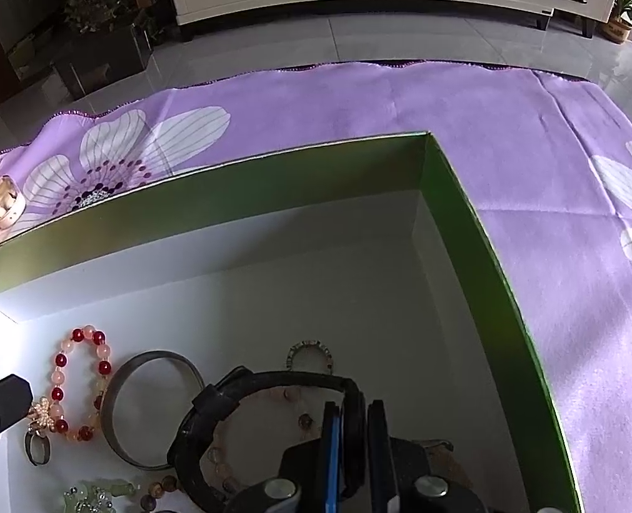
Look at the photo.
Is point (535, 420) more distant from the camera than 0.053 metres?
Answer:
Yep
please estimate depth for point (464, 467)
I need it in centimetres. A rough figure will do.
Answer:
13
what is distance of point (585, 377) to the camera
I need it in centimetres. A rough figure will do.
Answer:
16
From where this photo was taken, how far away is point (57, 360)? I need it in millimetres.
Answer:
185
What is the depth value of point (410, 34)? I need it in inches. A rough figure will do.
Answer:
52
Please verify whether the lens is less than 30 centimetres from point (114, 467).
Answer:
Yep
